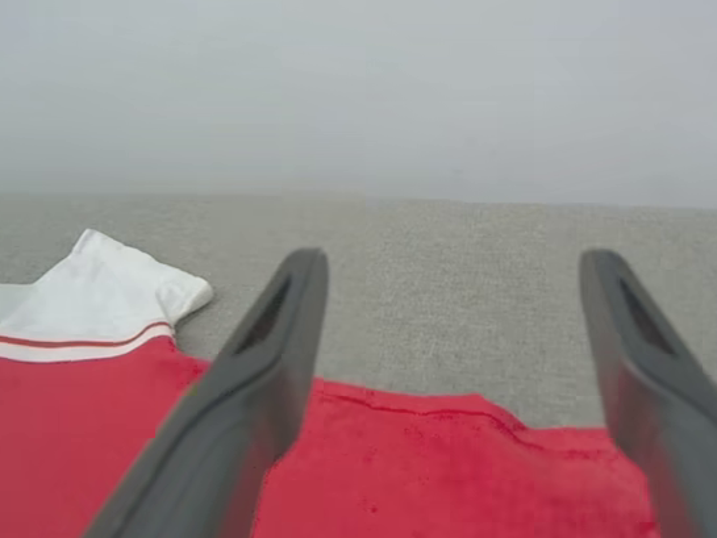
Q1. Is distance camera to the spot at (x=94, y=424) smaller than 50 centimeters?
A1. Yep

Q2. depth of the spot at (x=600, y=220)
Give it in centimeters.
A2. Roughly 42.8 centimeters

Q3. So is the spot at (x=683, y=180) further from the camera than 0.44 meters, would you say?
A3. Yep

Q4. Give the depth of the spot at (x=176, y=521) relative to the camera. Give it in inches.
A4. Roughly 2.6 inches

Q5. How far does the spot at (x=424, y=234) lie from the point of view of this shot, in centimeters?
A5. Roughly 44.3 centimeters

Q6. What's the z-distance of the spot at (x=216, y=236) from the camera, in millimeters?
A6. Roughly 489 millimeters

